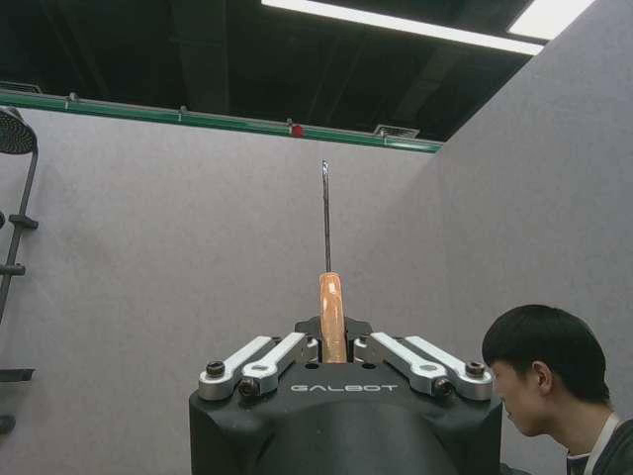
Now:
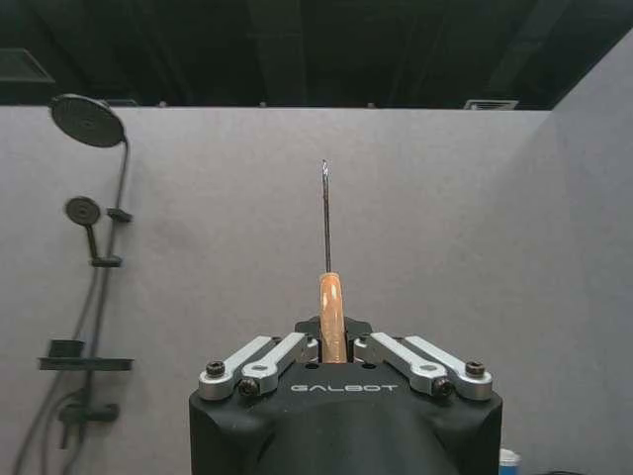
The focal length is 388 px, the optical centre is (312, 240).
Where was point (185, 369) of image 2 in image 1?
[91, 378]
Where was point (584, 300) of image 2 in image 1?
[449, 312]
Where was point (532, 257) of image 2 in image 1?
[412, 276]
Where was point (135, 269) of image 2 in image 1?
[40, 278]
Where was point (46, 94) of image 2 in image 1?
out of view
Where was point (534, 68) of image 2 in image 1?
[434, 103]
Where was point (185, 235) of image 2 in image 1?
[96, 245]
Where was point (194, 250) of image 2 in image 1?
[105, 261]
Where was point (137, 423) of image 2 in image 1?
[35, 434]
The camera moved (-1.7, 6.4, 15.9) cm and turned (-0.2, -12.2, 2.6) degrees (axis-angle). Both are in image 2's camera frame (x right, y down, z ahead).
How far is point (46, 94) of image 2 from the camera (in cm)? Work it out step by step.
In image 1: out of view, so can't triangulate
Depth ≈ 379.6 cm
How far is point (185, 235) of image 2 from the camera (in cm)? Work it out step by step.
In image 1: (96, 245)
Lens distortion: small
Corrected for the turn = (96, 245) rotated by (0.2, 12.2, -2.6) degrees = (194, 250)
Parallax in y = 250 - 235 = 15 px
Pixels from centre = 250 - 240 = 10 px
Depth = (focal length · move down - pixels from centre · move ahead) / parallax = (388 · 6.4 - 10 · 15.9) / 15 = (2483.2 - 159) / 15 = 2324.2 / 15 = 154.9 cm
